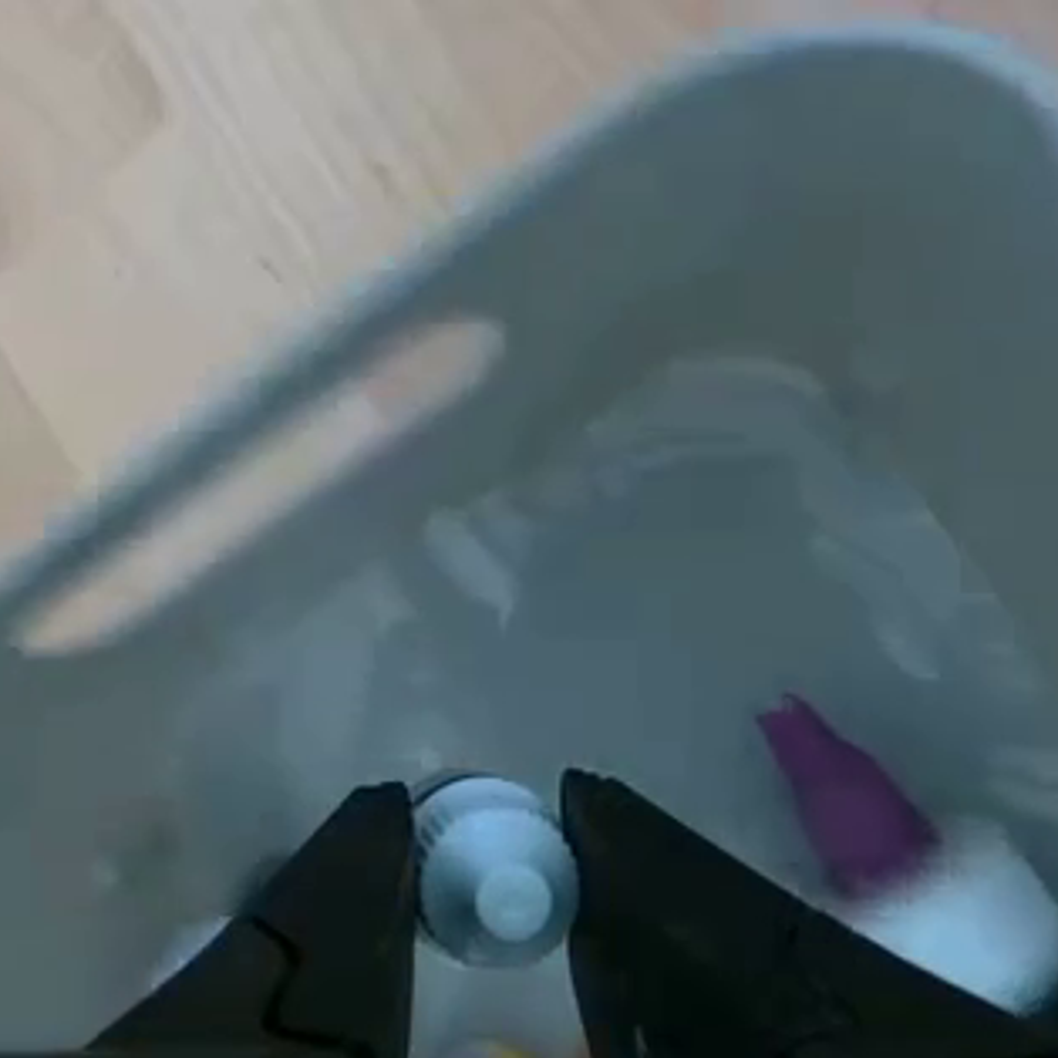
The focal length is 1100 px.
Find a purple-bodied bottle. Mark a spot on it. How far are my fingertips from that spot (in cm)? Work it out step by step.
Where the fingertips would meet: at (477, 809), depth ≈ 11.0 cm
Purple-bodied bottle: at (874, 827), depth ≈ 13.7 cm
Forward = object depth − fingertip depth = 13.7 − 11.0 = 2.7 cm
Right of the fingertips ≈ 5.3 cm
Down from the fingertips ≈ 0.7 cm
Total distance = √(forward² + right² + down²) = √(2.7² + 5.3² + 0.7²) = 6.0 cm
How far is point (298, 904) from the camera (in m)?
0.077
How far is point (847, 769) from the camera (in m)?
0.141
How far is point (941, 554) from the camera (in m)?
0.142
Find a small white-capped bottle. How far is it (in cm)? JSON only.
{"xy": [493, 867], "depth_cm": 9.0}
